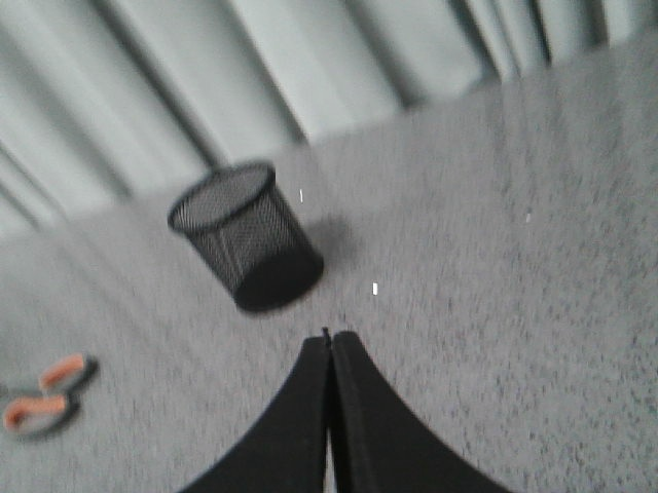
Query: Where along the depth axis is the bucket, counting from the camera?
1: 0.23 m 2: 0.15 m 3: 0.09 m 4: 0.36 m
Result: 4
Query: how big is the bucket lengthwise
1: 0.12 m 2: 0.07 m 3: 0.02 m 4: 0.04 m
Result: 1
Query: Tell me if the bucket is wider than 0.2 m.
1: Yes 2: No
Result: 2
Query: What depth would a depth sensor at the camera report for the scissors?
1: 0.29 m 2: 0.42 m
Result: 2
